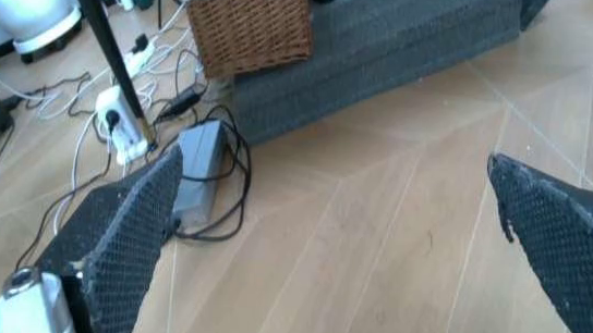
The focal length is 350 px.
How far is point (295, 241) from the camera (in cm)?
72.2
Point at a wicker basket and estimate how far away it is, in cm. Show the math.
Position in the image: (250, 21)
Edges: (194, 36), (308, 10)
Size in the image = sqrt((308 - 194)^2 + (36 - 10)^2) = 117 px
Real size ≈ 28.4 cm
Depth = focal length * real size / size in the image = 350 * 28.4 / 117 = 85.0 cm
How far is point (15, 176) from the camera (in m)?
1.24
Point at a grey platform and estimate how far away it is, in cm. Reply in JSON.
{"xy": [402, 23], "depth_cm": 90.9}
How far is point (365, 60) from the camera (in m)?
0.90
